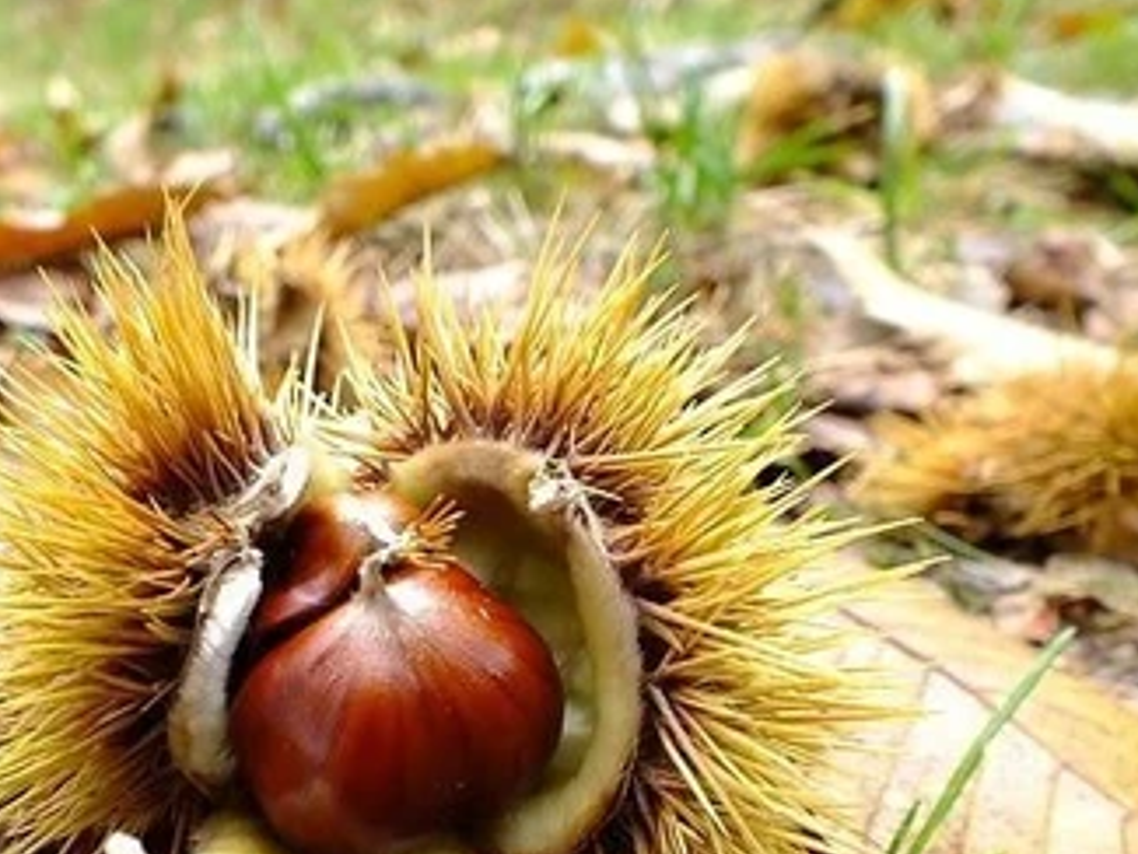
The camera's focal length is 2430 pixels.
Give the depth of the brown chestnut at pixel <386, 691> relative to the camera. (in millimetres) Return JSON. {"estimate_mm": 203}
open gripper how much for the brown chestnut at pixel <386, 691> (millimetres)? Return JSON. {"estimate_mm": 28}
